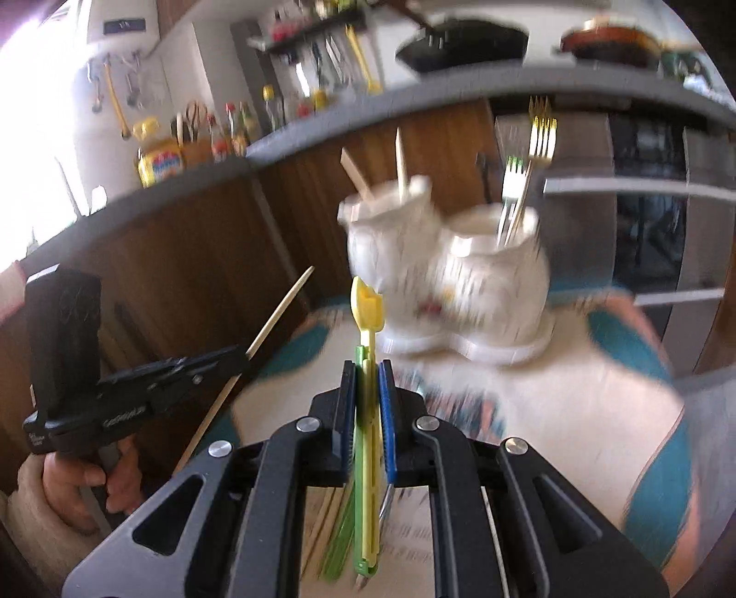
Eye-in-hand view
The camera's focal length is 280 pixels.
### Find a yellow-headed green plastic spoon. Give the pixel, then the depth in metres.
(366, 306), 0.144 meters

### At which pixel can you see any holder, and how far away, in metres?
(441, 271), 0.208 meters

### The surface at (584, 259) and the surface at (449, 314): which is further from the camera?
the surface at (584, 259)

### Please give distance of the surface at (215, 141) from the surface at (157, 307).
around 0.642 meters

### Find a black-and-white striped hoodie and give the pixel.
I'd need a view that shows the black-and-white striped hoodie, and this one doesn't.

